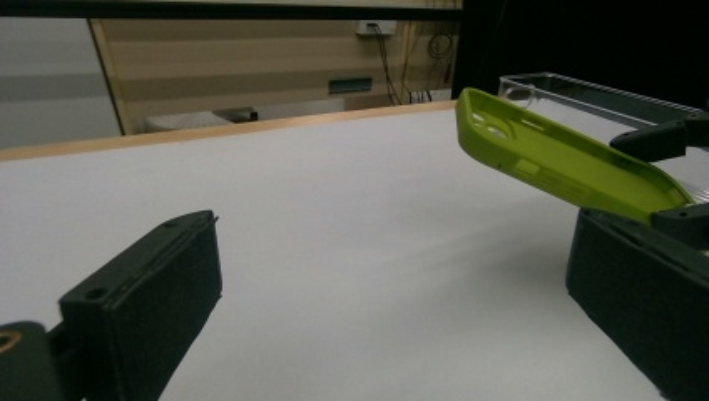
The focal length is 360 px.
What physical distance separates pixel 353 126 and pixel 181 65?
1.091 metres

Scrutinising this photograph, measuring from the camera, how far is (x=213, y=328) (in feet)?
0.637

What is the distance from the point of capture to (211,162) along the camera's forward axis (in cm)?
36.5

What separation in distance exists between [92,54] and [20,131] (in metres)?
0.336

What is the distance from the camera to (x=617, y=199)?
0.601 feet

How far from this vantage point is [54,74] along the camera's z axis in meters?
1.119

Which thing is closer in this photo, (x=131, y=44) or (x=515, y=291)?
(x=515, y=291)

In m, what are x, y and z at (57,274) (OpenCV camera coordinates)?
(-0.183, 0.047, 0.222)

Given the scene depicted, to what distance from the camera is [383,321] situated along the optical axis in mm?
205

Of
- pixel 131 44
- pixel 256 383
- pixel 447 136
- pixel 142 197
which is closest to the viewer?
pixel 256 383

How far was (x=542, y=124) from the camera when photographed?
23.7 centimetres

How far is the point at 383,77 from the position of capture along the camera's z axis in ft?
5.436

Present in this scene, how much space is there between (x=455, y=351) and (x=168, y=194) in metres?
0.258

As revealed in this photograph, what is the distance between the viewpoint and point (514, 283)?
0.237m

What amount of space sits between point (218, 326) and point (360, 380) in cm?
8.2

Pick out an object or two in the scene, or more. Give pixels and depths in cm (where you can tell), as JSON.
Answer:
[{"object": "case", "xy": [561, 159]}, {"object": "tray", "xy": [586, 87], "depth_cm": 43.4}]

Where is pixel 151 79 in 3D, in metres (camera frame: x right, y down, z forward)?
(-0.715, -0.426, 1.272)

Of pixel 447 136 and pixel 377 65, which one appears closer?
pixel 447 136
